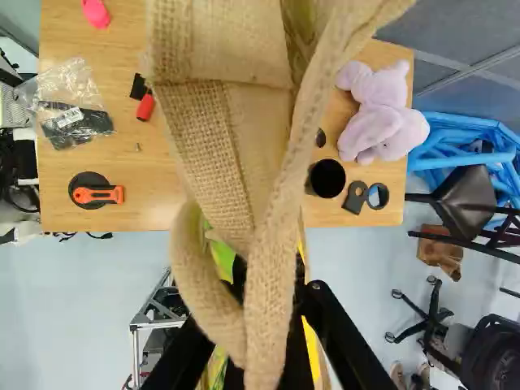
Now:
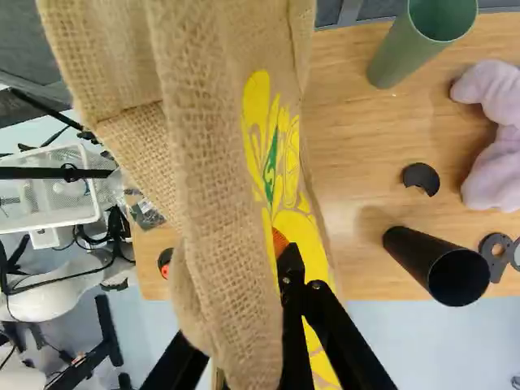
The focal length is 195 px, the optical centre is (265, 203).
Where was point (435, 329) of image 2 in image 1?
hidden
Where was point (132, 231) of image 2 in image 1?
[40, 150]
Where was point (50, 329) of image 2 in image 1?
out of view
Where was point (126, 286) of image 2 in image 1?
[12, 238]
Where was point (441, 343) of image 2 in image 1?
hidden
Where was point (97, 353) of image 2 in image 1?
out of view
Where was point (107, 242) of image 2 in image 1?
out of view
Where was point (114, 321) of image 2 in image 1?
out of view
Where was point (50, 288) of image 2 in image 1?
out of view
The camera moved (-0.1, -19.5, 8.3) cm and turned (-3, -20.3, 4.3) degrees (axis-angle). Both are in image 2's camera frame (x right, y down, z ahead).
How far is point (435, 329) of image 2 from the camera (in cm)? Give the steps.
Same point in image 1: hidden, so can't triangulate
Depth by eye ≈ 112.6 cm
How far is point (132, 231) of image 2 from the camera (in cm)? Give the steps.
Same point in image 1: (40, 150)
Lens distortion: too large to triangulate
Depth by eye ≈ 51.4 cm
